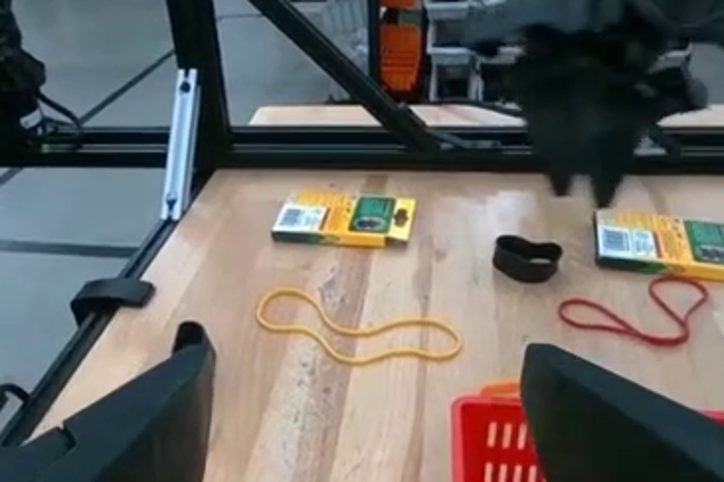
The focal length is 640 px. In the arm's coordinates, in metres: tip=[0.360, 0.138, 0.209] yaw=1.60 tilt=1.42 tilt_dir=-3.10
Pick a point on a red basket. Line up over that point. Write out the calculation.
Red basket: at (495, 459)
Spot straight below the gripper: below the picture
Offset right in the picture ≈ 0.066 m
Offset up in the picture ≈ 0.140 m
Picture right, in the arm's axes = (cos(yaw), sin(yaw)) = (cos(1.60), sin(1.60)) = (-0.029, 1.000)
Picture up, in the arm's axes = (-sin(yaw), cos(yaw)) = (-1.000, -0.029)
Move = offset right · picture right + offset up · picture up = 0.066 · (-0.029, 1.000) + 0.140 · (-1.000, -0.029) = (-0.142, 0.062) m
Target = tip + move = (0.360, 0.138) + (-0.142, 0.062) = (0.218, 0.200) m
Length of the move = √((-0.142)² + 0.062²) = 0.155 m
Lined up before moving (within 0.02 m)? 0.155 ≥ 0.02, so no
